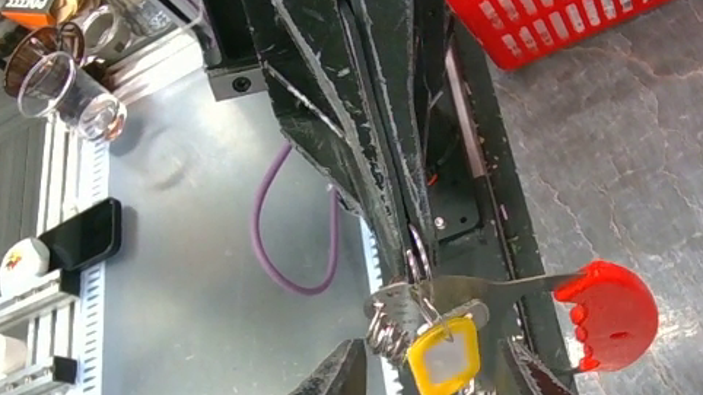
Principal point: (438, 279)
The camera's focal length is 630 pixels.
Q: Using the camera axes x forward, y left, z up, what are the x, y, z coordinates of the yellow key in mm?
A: 174, -1, -21
